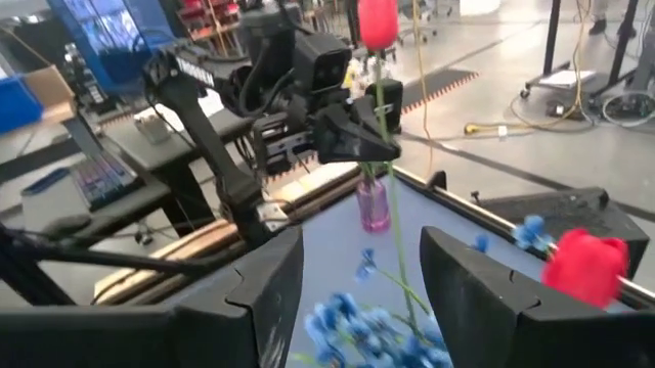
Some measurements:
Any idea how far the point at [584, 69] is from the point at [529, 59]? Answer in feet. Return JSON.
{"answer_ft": 2.9}
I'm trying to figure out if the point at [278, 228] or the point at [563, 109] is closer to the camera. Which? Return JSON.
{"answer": "point at [278, 228]"}
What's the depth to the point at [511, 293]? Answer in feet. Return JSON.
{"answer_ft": 0.2}
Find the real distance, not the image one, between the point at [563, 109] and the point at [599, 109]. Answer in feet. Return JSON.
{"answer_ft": 0.7}
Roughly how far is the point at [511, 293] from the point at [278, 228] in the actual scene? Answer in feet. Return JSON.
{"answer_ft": 2.4}
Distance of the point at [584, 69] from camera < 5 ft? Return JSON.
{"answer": false}
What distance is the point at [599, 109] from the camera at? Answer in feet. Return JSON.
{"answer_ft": 8.0}
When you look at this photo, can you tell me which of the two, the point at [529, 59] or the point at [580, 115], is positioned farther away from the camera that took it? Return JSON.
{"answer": "point at [529, 59]"}
